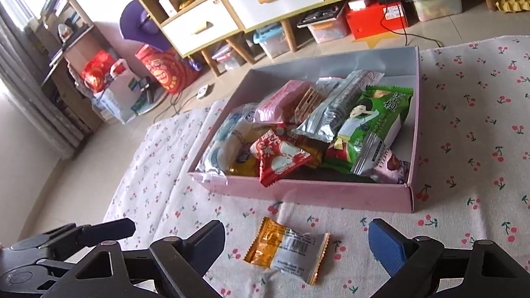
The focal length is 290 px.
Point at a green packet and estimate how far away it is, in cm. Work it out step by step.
Position in the image: (380, 111)
Edge pixels: (349, 116), (392, 142)
Size in pixels = sqrt((392 - 349)^2 + (142 - 116)^2) = 50 px
True size ≈ 4.9 cm
Depth = focal length * true size / size in pixels = 290 * 4.9 / 50 = 28.4 cm
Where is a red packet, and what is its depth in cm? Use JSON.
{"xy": [280, 158], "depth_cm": 26.9}
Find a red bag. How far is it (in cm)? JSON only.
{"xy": [95, 73], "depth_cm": 142.5}
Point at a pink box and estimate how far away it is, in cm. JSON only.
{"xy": [399, 63], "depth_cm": 33.0}
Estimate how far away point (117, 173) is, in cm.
136.2
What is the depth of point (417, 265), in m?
0.074
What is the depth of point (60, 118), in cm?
182.5
